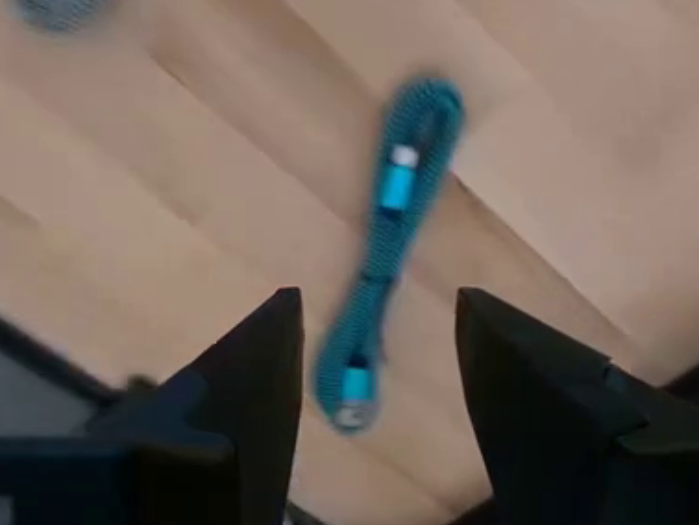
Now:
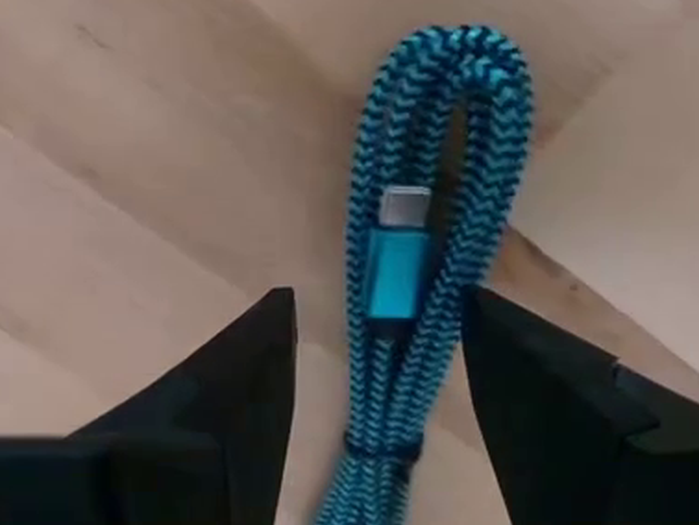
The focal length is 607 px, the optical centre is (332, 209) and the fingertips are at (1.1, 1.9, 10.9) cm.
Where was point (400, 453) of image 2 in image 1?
[388, 277]
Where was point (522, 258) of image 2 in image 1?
[454, 186]
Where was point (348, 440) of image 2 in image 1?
[363, 273]
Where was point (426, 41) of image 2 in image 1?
[422, 90]
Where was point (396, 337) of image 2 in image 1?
[394, 216]
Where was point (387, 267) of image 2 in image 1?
[393, 183]
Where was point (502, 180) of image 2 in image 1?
[450, 147]
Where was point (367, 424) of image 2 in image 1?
[374, 263]
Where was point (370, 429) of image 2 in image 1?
[376, 267]
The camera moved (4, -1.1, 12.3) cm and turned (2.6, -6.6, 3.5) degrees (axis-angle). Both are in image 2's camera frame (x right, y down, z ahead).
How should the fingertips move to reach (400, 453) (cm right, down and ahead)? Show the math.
Same point in image 1: (388, 277)
Lens distortion: small
Corrected for the turn = (388, 277) rotated by (-2.6, 6.6, -3.5) degrees = (465, 301)
Parallax in y = 301 - 453 = -152 px
Pixels from centre = 301 - 209 = 92 px
Depth = (focal length * move down - pixels from centre * move ahead) / parallax = (607 * (-1.1) - 92 * 12.3) / (-152) = (-667.7 - 1131.6) / (-152) = -1799.3 / (-152) = 11.8 cm
Right of the camera = (x - centre x) * depth / focal length = (400 - 332) * 11.8 / 607 = 1.3 cm
Down from the camera = (y - centre y) * depth / focal length = (453 - 209) * 11.8 / 607 = 4.7 cm
Offset = (right, down, depth) - fingertips = (1.3, 4.7, 11.8) - (1.1, 1.9, 10.9) = (0.2, 2.8, 0.9) cm
Would closing now pinch that exact spot? no
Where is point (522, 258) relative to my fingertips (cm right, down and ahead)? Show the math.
Same point in image 1: (454, 186)
Lens distortion: small
Corrected for the turn = (454, 186) rotated by (-2.6, 6.6, -3.5) degrees = (528, 203)
Parallax in y = 203 - 258 = -55 px
Pixels from centre = 203 - 209 = -6 px
Depth = (focal length * move down - pixels from centre * move ahead) / parallax = (607 * (-1.1) - (-6) * 12.3) / (-55) = (-667.7 - (-73.8)) / (-55) = -593.9 / (-55) = 10.8 cm
Right of the camera = (x - centre x) * depth / focal length = (522 - 332) * 10.8 / 607 = 3.4 cm
Down from the camera = (y - centre y) * depth / focal length = (258 - 209) * 10.8 / 607 = 0.9 cm
Offset = (right, down, depth) - fingertips = (3.4, 0.9, 10.8) - (1.1, 1.9, 10.9) = (2.3, -1.0, -0.1) cm
Would closing now pinch that exact spot? maybe
